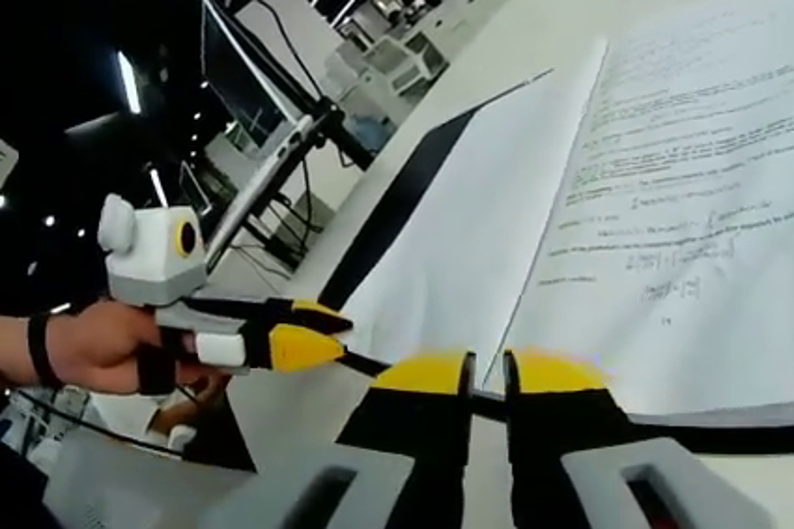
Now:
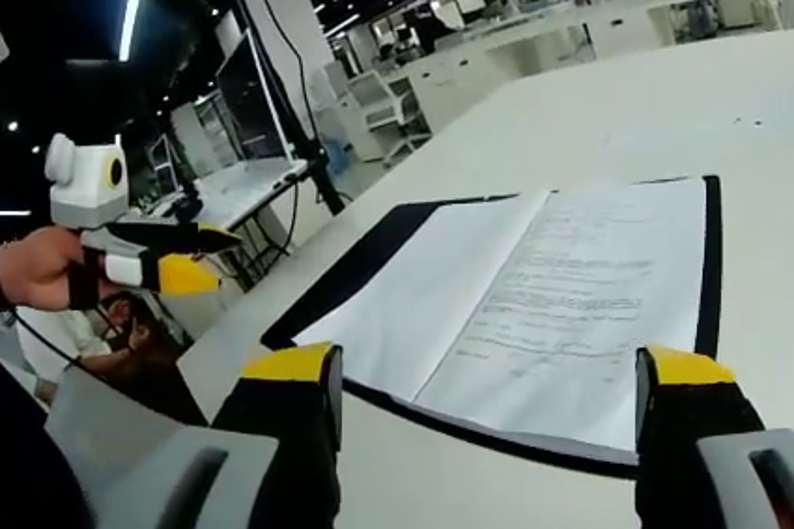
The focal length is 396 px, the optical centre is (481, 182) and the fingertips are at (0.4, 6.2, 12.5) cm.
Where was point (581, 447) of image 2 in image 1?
out of view
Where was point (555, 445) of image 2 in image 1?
[792, 415]
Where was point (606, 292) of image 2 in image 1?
[751, 120]
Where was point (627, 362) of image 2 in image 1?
out of view
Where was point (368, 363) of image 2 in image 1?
[413, 334]
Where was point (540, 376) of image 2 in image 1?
[703, 284]
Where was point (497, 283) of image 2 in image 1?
[576, 161]
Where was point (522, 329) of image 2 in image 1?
[639, 214]
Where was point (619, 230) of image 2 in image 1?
[730, 40]
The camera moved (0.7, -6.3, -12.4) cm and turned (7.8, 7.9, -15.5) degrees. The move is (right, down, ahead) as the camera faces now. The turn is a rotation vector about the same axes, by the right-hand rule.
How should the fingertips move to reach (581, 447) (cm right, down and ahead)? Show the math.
Same point in image 1: out of view, so can't triangulate
Depth ~ 18.3 cm
Right of the camera ~ 5.7 cm
Down from the camera ~ 15.1 cm
From the fingertips = (right, down, depth) - fingertips = (5.7, 15.1, 18.3) - (0.4, 6.2, 12.5) = (5.3, 8.9, 5.8) cm
Between the fingers? no
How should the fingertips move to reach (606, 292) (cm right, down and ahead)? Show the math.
Same point in image 1: (751, 120)
Lens distortion: too large to triangulate
Depth ~ 29.4 cm
Right of the camera ~ 9.8 cm
Down from the camera ~ 8.7 cm
From the fingertips = (right, down, depth) - fingertips = (9.8, 8.7, 29.4) - (0.4, 6.2, 12.5) = (9.4, 2.5, 16.9) cm
Between the fingers? no
